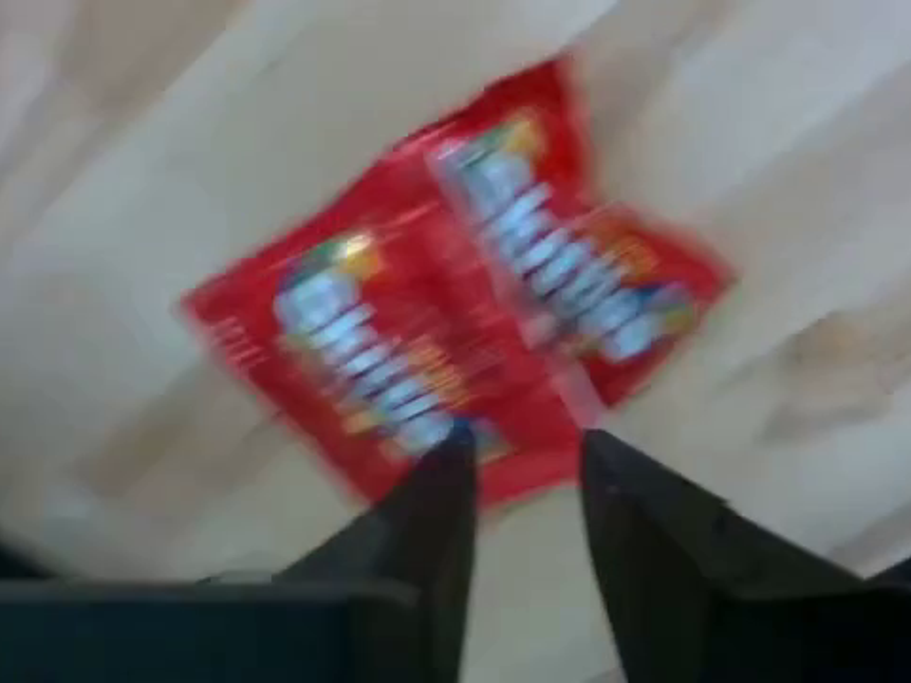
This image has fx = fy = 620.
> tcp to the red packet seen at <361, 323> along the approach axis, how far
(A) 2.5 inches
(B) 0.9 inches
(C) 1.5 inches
(B) 0.9 inches
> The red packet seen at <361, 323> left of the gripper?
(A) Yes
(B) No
(A) Yes
